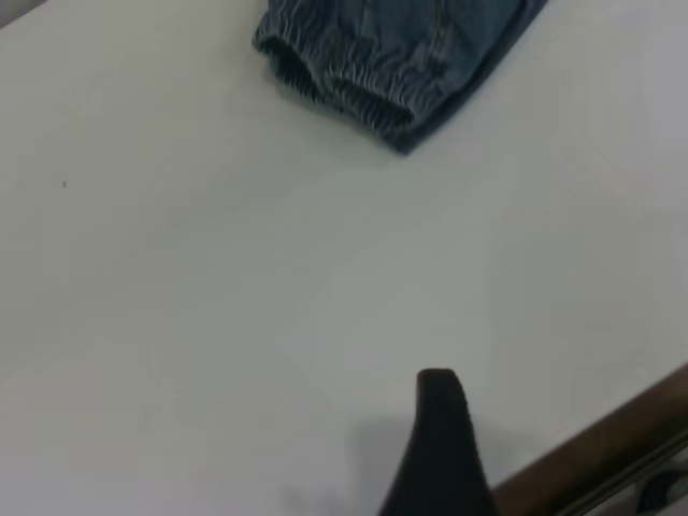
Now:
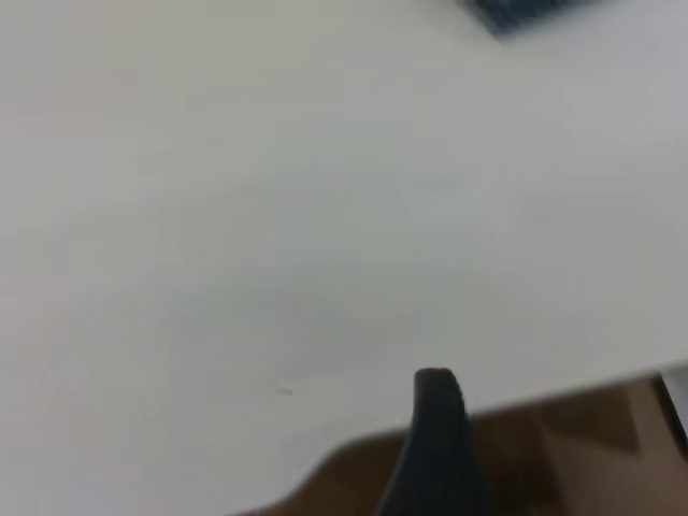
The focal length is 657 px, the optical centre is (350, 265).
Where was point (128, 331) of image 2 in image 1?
out of view
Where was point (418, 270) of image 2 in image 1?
hidden
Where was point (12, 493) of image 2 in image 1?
out of view
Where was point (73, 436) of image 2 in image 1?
out of view
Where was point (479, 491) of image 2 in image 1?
on the gripper
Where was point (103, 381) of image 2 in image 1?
out of view
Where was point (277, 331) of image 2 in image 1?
out of view
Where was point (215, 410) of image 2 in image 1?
out of view
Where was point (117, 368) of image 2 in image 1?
out of view
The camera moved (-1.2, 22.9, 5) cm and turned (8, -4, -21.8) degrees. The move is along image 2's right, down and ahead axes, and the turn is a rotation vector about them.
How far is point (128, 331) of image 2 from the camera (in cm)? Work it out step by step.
Match in image 1: out of view, so can't triangulate
Depth ≈ 39.2 cm
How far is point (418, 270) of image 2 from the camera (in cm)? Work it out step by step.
Match in image 1: hidden, so can't triangulate
Depth ≈ 39.3 cm
